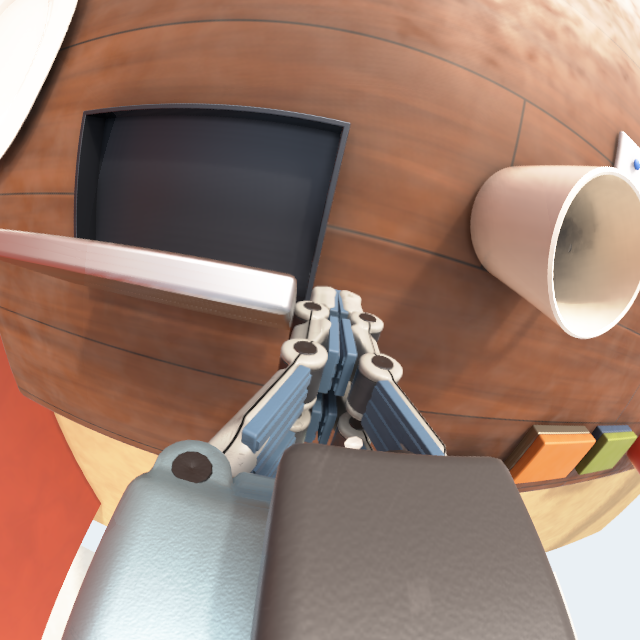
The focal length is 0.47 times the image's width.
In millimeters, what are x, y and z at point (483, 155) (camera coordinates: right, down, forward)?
(122, -122, 179)

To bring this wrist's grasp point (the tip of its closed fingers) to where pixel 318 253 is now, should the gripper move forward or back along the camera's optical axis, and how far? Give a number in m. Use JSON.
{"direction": "forward", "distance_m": 0.038}

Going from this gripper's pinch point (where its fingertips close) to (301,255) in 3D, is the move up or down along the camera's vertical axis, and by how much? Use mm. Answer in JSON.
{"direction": "up", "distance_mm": 59}

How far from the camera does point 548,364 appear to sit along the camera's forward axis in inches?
10.13

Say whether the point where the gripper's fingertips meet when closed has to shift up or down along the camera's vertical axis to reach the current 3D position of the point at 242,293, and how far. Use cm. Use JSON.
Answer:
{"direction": "up", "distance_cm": 2.0}

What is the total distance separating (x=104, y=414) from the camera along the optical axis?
0.305m

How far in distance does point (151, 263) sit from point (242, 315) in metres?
0.053

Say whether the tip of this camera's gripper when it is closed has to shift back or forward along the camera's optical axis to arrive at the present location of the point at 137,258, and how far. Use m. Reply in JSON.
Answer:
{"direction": "back", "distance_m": 0.065}

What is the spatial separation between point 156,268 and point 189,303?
4.0 cm

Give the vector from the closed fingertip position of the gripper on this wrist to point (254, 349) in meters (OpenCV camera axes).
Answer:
(-0.060, 0.013, 0.104)

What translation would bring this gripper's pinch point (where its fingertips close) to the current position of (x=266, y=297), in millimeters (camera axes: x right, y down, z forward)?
(-19, -19, -62)

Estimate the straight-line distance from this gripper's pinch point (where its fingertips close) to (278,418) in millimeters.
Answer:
82

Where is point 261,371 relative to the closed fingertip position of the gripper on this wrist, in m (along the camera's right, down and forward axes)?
(-0.056, 0.034, 0.114)

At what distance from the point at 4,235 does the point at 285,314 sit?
0.452ft

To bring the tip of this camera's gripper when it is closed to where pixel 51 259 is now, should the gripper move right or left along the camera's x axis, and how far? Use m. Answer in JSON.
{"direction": "left", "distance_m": 0.106}

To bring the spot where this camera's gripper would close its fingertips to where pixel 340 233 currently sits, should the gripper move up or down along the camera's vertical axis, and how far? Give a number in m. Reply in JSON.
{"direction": "up", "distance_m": 0.074}

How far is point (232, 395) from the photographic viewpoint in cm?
27.7

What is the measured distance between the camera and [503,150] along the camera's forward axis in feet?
0.574

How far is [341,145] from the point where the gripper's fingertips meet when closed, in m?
0.116

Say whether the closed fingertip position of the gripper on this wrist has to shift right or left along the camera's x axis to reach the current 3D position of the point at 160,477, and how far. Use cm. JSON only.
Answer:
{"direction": "left", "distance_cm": 3.1}
